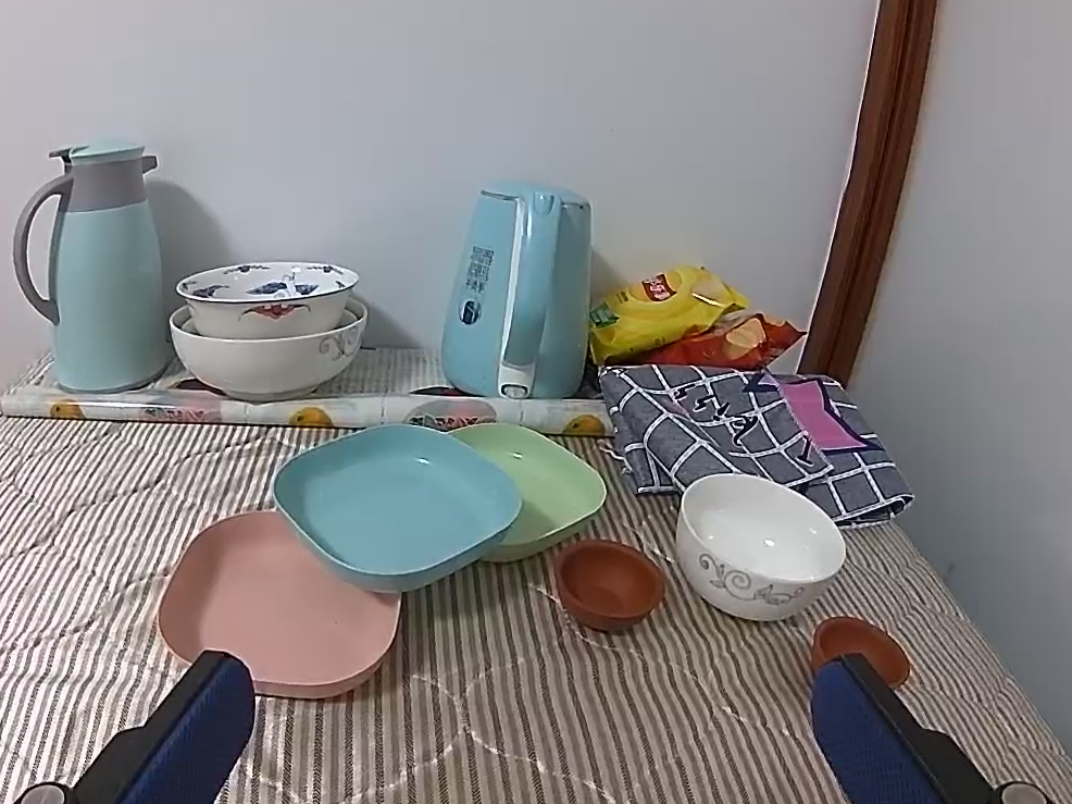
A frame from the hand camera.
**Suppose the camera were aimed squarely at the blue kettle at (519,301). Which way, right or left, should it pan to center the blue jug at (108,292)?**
left

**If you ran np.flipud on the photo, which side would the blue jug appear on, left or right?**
left

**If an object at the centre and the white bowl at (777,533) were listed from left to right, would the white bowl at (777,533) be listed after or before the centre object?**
after

